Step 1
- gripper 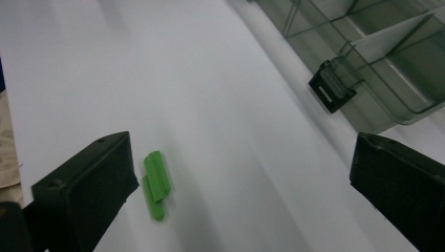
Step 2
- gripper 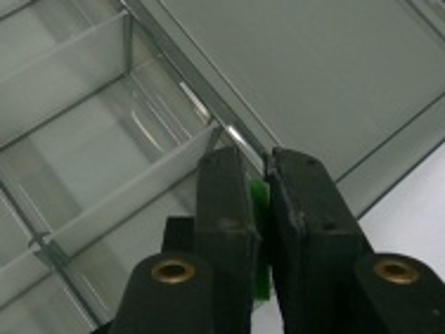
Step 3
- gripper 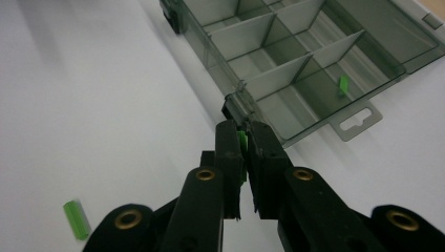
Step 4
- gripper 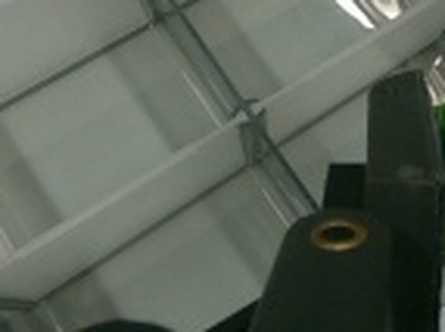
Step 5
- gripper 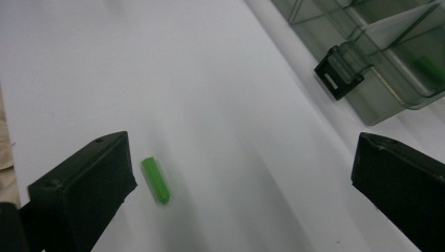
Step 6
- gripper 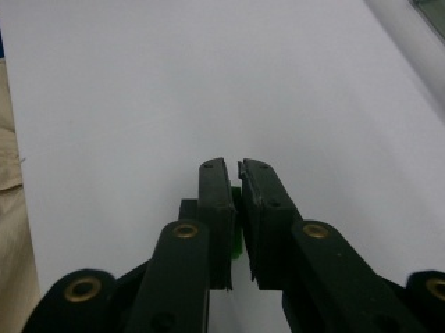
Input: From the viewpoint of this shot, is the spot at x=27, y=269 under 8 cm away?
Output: nope
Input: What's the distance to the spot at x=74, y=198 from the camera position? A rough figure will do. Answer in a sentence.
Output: The distance between the camera and the spot at x=74, y=198 comes out to 12 cm.
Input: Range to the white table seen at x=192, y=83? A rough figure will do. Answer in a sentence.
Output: The picture puts the white table seen at x=192, y=83 at a depth of 14 cm.
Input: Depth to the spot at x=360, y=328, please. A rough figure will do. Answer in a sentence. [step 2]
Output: The range from the camera to the spot at x=360, y=328 is 7 cm.
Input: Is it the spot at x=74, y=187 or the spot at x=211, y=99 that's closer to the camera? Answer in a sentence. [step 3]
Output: From the camera's viewpoint, the closer of the spot at x=74, y=187 and the spot at x=211, y=99 is the spot at x=74, y=187.
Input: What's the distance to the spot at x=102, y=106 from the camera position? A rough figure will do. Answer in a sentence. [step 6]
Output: The distance between the camera and the spot at x=102, y=106 comes out to 13 cm.
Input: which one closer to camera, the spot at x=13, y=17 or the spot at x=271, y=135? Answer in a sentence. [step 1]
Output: Between the spot at x=13, y=17 and the spot at x=271, y=135, the lens is nearest to the spot at x=271, y=135.
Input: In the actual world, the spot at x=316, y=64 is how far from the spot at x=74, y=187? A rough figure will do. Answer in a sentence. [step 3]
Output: Between the spot at x=316, y=64 and the spot at x=74, y=187, the distance is 19 cm.
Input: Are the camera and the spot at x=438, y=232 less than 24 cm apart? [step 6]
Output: yep
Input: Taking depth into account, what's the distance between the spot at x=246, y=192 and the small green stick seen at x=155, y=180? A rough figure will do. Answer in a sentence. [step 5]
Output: The Euclidean distance from the spot at x=246, y=192 to the small green stick seen at x=155, y=180 measures 5 cm.
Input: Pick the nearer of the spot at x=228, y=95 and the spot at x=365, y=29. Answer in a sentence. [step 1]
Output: Of the spot at x=228, y=95 and the spot at x=365, y=29, the shallower in depth is the spot at x=228, y=95.
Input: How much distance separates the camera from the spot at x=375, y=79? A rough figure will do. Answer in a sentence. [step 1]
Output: The distance between the camera and the spot at x=375, y=79 comes out to 12 cm.
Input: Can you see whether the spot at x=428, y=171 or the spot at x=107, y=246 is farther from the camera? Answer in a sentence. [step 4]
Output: When the spot at x=428, y=171 and the spot at x=107, y=246 are compared by camera distance, the farther is the spot at x=107, y=246.
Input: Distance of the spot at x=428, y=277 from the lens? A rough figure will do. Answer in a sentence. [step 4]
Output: The camera is separated from the spot at x=428, y=277 by 8 cm.
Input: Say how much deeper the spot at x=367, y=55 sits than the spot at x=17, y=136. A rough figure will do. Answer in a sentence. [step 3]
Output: Subtracting the depth of the spot at x=17, y=136 from that of the spot at x=367, y=55 gives 4 cm.
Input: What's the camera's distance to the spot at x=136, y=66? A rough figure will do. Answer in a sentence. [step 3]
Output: The spot at x=136, y=66 has a depth from the camera of 20 cm.
